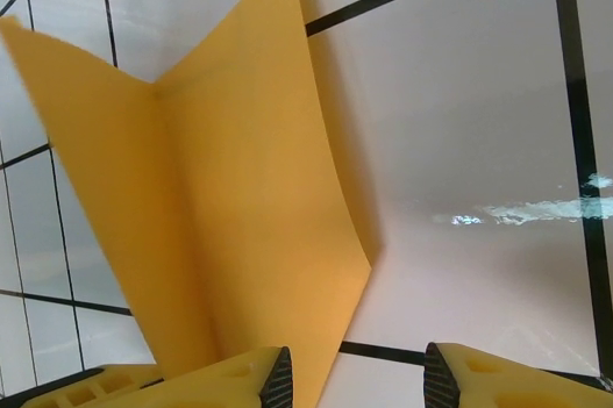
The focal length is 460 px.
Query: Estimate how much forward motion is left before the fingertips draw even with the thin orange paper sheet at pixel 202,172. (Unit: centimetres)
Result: Projected onto the approach axis, the distance from the fingertips to the thin orange paper sheet at pixel 202,172 comes to 10.0 centimetres.
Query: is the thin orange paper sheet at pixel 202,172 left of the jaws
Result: Yes
